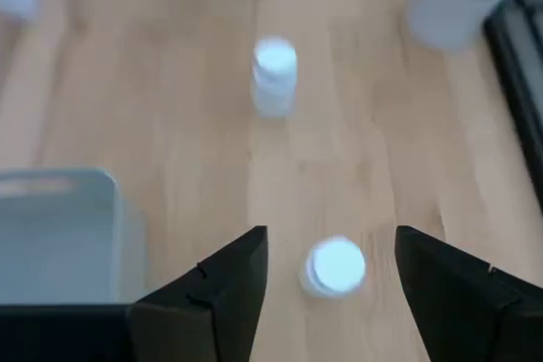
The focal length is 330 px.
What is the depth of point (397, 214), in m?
0.312
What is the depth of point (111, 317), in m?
0.035
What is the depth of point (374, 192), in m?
0.317
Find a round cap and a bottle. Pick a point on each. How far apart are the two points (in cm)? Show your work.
Round cap: pixel (276, 59), depth: about 27.5 cm
Bottle: pixel (274, 80), depth: about 28.1 cm
Gap in the image plane: about 1.6 cm
Depth gap = 28.1 - 27.5 = 0.6 cm
Total distance = sqrt(gap in the image plane^2 + depth gap^2) = sqrt(1.6^2 + 0.6^2) = 1.7 cm
